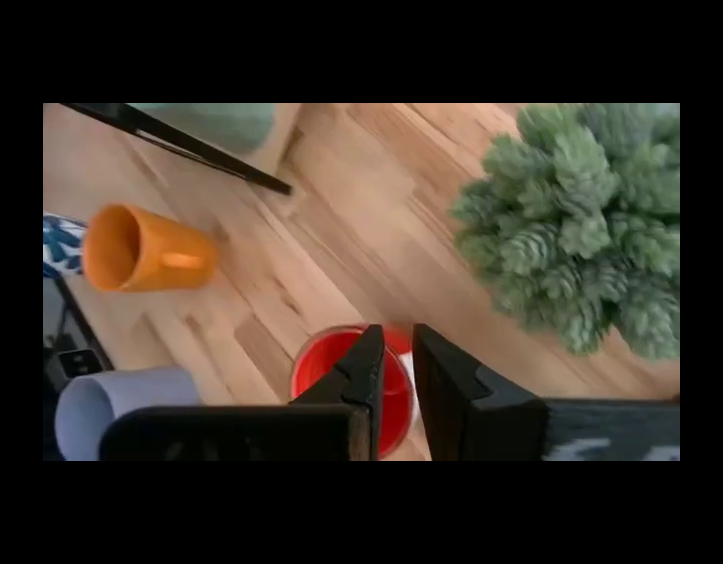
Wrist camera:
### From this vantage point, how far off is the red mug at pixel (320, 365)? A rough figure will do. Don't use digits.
two hundred twenty-six millimetres

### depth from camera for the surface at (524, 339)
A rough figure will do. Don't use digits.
two hundred sixty-nine millimetres

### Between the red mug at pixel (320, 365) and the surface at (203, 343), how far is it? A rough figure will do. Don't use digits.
two hundred thirty millimetres

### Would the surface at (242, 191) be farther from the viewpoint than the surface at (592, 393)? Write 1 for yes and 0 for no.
1

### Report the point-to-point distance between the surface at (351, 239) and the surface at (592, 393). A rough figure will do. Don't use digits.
two hundred forty-four millimetres

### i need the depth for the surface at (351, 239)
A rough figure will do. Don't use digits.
three hundred twenty-eight millimetres

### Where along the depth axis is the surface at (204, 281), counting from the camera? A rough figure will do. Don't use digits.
three hundred eighty-one millimetres

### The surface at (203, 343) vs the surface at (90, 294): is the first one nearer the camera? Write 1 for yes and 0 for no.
1

